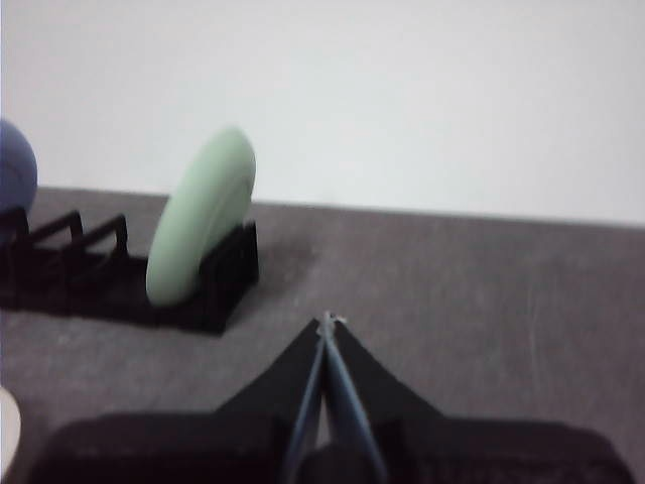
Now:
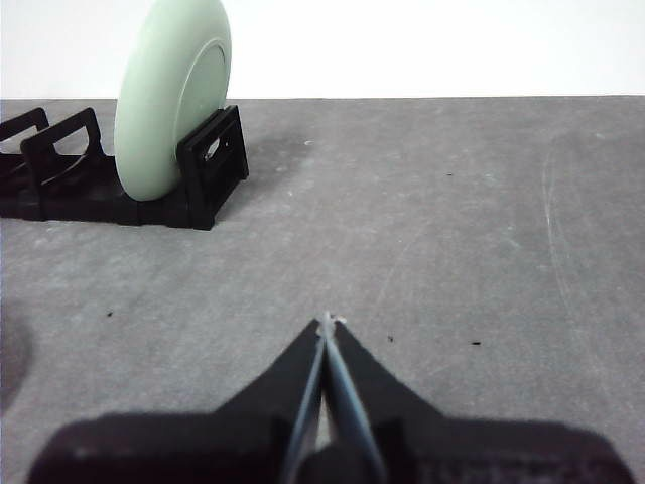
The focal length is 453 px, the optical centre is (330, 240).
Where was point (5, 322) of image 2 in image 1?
[27, 421]
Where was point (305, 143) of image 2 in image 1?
[312, 251]
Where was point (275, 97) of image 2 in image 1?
[286, 201]
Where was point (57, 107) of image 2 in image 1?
[85, 199]
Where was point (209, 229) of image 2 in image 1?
[220, 335]
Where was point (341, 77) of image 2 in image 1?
[347, 188]
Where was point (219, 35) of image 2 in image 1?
[246, 172]
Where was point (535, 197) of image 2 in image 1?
[521, 322]
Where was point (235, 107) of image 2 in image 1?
[252, 222]
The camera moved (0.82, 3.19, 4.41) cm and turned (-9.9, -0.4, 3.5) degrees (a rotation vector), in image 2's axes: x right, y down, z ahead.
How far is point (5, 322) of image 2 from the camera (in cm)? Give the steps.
Match in image 1: (27, 421)
Lens distortion: small
With the camera's turn undone = (27, 421) rotated by (9.9, 0.4, -3.5) degrees = (56, 351)
Disparity in x = 56 − 5 = 51 px
Pixels from centre = 56 − 330 = -274 px
Depth = (focal length × move right − pixels from centre × move ahead) ÷ disparity = (453 × 0.82 − (-274) × 4.41) ÷ 51 = (371.46 − (-1208.34)) ÷ 51 = 1579.8 ÷ 51 = 31.0 cm
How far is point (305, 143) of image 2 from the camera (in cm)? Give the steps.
Match in image 1: (312, 251)
Lens distortion: small
With the camera's turn undone = (312, 251) rotated by (9.9, 0.4, -3.5) degrees = (313, 173)
Disparity in y = 173 − 143 = 30 px
Pixels from centre = 173 − 240 = -67 px
Depth = (focal length × move down − pixels from centre × move ahead) ÷ disparity = (453 × 3.19 − (-67) × 4.41) ÷ 30 = (1445.07 − (-295.47)) ÷ 30 = 1740.54 ÷ 30 = 58.0 cm
